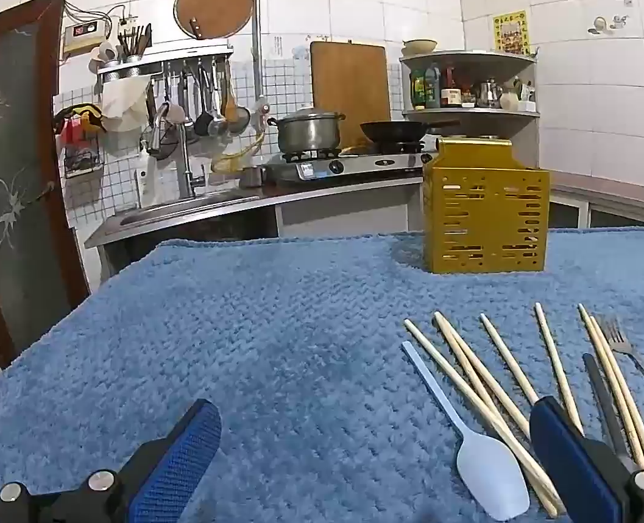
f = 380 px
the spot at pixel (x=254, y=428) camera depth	0.22 m
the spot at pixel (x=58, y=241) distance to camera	1.35 m
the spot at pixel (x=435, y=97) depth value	1.83 m
